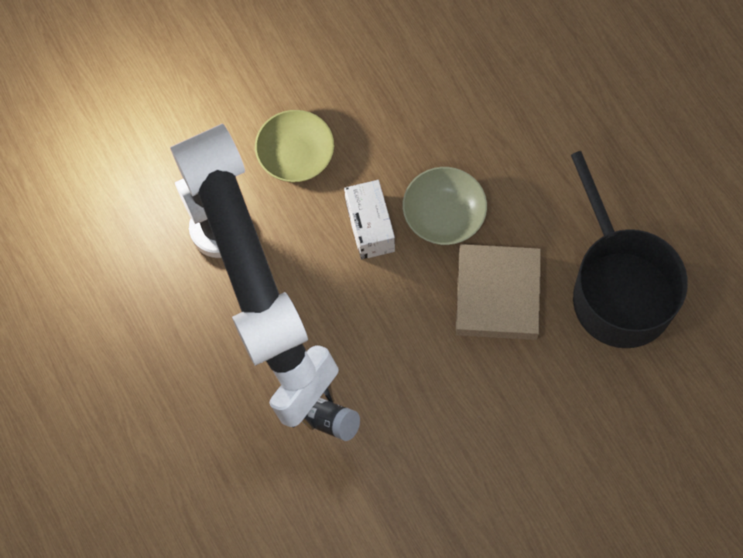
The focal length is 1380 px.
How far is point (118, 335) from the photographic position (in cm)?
264.1

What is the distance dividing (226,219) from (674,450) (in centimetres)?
97.7

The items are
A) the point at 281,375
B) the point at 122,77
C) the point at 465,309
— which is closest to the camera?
the point at 281,375

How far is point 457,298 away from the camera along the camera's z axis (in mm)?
2617

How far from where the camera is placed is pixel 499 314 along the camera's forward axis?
260.5cm

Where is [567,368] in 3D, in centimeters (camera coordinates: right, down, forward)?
(37.0, 16.9, 260.9)

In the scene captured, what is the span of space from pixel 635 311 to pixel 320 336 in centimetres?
60.4

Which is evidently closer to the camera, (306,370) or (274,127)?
(306,370)

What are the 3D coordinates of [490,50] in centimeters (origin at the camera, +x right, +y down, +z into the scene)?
(24.4, -46.8, 284.1)

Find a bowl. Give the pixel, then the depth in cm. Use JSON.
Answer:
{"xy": [444, 205], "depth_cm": 272.0}

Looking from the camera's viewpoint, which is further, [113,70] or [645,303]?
[113,70]

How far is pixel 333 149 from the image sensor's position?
2.724 meters

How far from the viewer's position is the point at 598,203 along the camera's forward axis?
258.6 centimetres

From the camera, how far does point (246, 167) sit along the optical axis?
108.55 inches

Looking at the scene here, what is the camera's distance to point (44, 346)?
8.647 feet

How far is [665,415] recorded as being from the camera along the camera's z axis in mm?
2576

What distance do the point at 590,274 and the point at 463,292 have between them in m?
0.253

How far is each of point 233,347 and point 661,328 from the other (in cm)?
80.2
